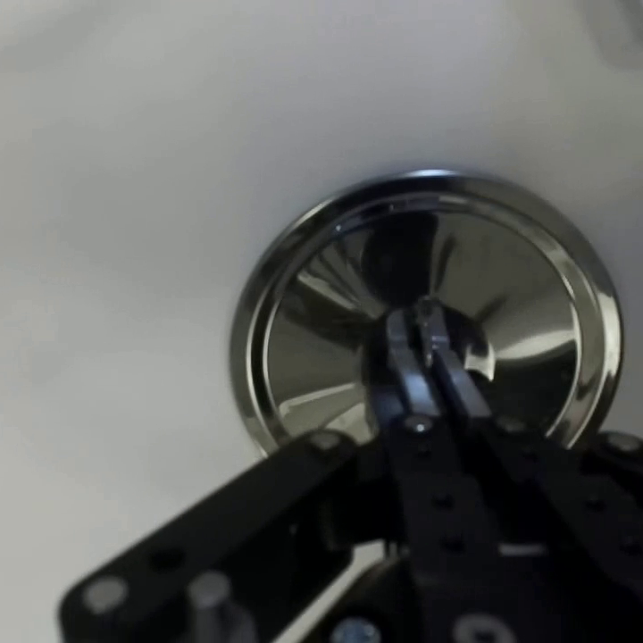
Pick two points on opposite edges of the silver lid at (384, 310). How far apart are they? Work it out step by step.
True span ≈ 9.5 cm
Edge pixels: (237, 313), (617, 306)
Span in pixels = √((617 − 237)² + (313 − 306)²) = 380 px
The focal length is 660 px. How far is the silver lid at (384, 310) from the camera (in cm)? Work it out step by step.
Distance = focal length × true span ÷ span in pixels = 660 × 9.5 ÷ 380 = 16.5 cm
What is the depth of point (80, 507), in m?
0.195
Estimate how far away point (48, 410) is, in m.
0.185
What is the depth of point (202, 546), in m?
0.094
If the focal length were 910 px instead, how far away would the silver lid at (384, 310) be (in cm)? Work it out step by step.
Distance = focal length × true span ÷ span in pixels = 910 × 9.5 ÷ 380 = 22.8 cm
